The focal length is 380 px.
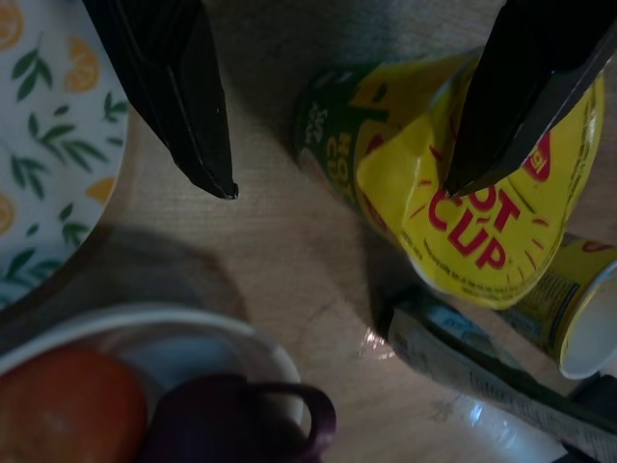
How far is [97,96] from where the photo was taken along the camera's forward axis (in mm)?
143

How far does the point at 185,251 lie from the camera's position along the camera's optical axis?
0.191m

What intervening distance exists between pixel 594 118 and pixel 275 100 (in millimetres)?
128

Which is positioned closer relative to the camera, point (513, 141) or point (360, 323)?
point (513, 141)

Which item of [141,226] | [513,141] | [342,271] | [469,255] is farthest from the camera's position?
[342,271]

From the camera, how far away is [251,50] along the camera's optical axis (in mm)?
169

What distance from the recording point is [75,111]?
0.464 feet

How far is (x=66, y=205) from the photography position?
5.91 inches

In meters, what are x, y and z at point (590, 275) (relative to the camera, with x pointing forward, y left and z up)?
(0.216, -0.161, -0.020)

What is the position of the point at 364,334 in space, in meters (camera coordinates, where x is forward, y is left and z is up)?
(0.282, -0.040, -0.070)

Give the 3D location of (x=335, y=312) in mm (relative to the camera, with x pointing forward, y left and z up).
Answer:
(259, -17, -49)

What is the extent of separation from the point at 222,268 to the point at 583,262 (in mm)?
211

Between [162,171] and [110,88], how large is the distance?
1.55 inches

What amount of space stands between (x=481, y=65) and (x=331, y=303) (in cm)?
19.0

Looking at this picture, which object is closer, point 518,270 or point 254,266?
point 518,270

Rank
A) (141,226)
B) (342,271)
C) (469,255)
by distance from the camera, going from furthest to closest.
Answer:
(342,271), (141,226), (469,255)

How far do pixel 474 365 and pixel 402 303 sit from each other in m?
0.068

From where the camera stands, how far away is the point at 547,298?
0.227 meters

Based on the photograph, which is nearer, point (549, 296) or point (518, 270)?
point (518, 270)

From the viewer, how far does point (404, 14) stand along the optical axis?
0.646ft

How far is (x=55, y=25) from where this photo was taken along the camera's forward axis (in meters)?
0.130

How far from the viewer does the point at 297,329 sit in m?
0.249

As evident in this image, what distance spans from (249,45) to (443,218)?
4.59 inches
